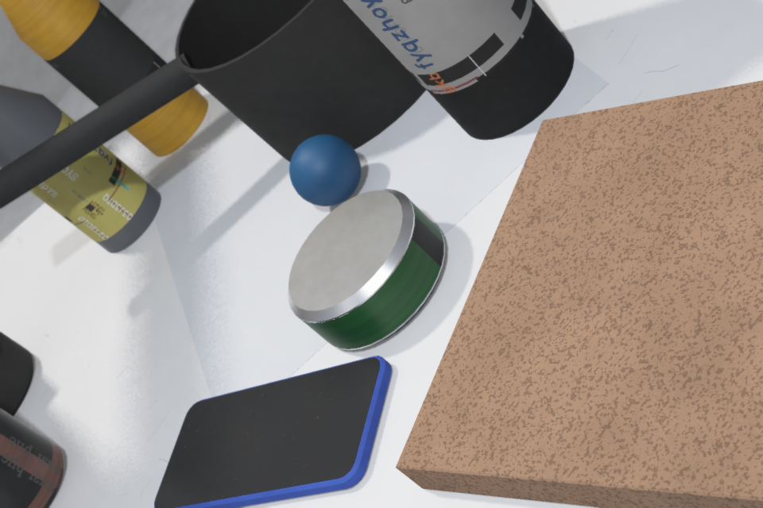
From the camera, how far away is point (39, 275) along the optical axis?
97.8 cm

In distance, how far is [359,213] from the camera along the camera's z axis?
0.653 metres

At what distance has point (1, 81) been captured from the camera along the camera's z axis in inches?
144.18

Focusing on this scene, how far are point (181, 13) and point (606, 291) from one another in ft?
10.428

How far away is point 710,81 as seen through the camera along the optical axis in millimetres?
589

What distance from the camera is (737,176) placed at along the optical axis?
0.507 m

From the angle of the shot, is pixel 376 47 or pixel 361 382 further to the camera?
pixel 376 47

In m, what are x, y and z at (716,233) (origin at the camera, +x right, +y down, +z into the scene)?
(0.135, -0.008, 0.496)

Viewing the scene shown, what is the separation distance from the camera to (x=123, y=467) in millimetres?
723

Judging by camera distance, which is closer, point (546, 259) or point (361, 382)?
point (546, 259)

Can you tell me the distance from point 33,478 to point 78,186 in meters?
0.223

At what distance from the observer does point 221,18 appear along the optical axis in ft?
2.781

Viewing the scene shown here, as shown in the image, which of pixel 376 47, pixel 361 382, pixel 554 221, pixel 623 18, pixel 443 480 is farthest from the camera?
pixel 376 47

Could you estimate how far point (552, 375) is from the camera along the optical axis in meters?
0.508

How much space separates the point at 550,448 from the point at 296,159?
0.971 ft

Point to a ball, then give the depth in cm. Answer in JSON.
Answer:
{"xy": [325, 170], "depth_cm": 71.3}

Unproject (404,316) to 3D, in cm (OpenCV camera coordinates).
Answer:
(1.2, 3.1, 62.1)

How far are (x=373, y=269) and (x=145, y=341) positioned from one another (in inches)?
9.60
